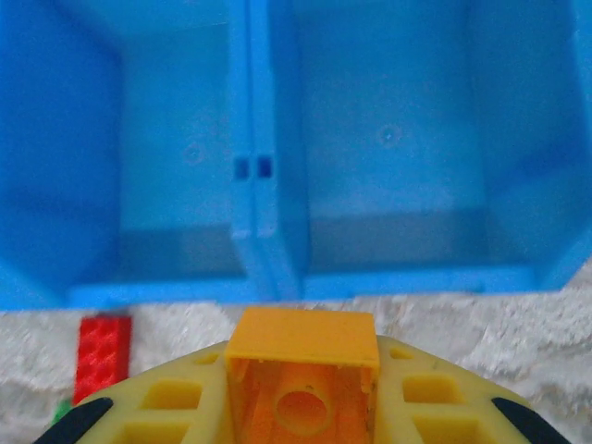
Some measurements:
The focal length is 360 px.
Depth to the orange brick seen at <302, 355>, please. (Unit: m) Digits only. Answer: 0.071
